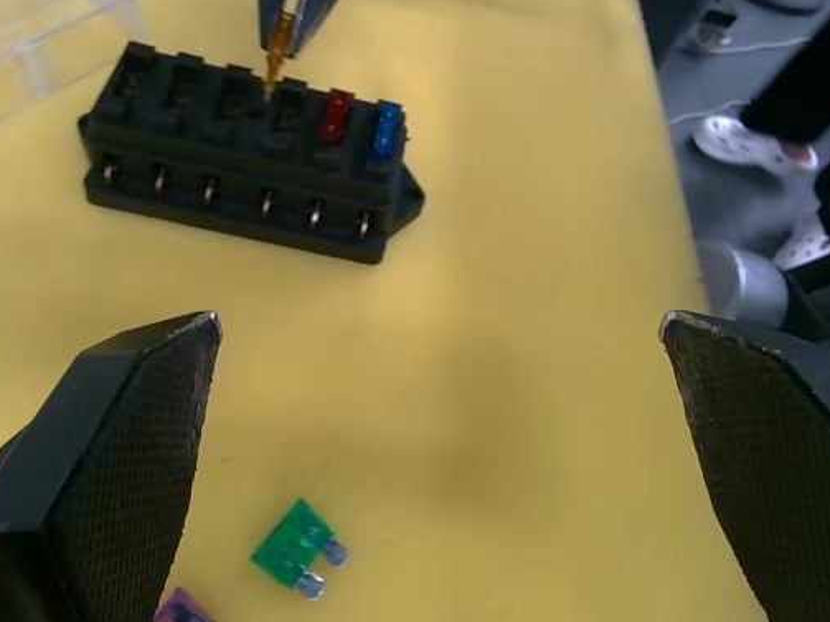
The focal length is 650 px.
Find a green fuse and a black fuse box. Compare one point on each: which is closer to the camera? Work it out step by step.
Green fuse: at (301, 538), depth ≈ 14.6 cm
Black fuse box: at (301, 169), depth ≈ 18.3 cm
Compare the depths: 14.6 < 18.3
Closer: green fuse
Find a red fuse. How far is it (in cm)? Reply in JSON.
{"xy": [334, 126], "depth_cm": 18.5}
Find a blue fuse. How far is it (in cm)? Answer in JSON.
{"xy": [385, 139], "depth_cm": 18.6}
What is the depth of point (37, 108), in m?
0.21
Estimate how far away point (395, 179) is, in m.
0.19
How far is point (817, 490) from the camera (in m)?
0.07
